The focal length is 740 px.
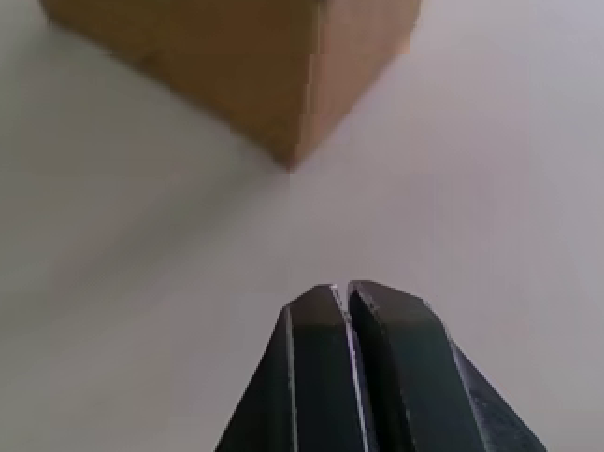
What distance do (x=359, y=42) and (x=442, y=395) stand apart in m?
0.148

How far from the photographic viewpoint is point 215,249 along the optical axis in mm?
201

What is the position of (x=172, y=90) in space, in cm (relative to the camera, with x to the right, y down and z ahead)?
(-4.0, -4.1, 22.9)

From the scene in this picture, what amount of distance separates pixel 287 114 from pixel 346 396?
0.462ft

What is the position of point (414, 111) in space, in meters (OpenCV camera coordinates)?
(0.034, -0.035, 0.229)

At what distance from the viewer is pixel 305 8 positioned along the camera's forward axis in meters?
0.171

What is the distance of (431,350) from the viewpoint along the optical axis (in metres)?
0.074

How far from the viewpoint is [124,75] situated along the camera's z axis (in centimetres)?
23.1

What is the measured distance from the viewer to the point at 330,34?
0.590 feet

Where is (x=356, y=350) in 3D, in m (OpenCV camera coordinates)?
(0.005, 0.013, 0.076)

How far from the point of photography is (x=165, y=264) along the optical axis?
0.197m

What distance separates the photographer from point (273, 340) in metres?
0.078

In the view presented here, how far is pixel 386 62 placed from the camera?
0.767 ft

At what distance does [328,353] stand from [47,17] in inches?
7.96

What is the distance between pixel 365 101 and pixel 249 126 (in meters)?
0.038

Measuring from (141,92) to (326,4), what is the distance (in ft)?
0.267

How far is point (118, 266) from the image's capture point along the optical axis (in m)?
0.196
